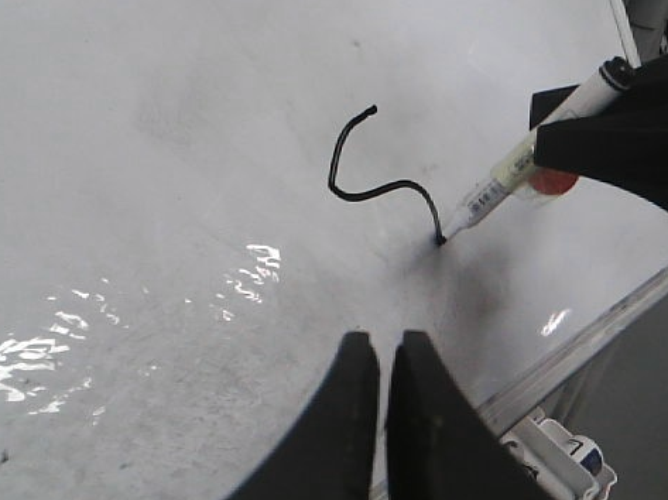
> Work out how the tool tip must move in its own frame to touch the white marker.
It's 10.0 centimetres right, 0.6 centimetres up and 20.6 centimetres forward.
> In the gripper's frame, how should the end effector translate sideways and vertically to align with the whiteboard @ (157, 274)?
Aligning the claw with the whiteboard @ (157, 274) in the tool frame takes 8.4 centimetres left and 5.2 centimetres down.
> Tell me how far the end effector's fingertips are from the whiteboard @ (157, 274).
The whiteboard is 16.8 centimetres away.
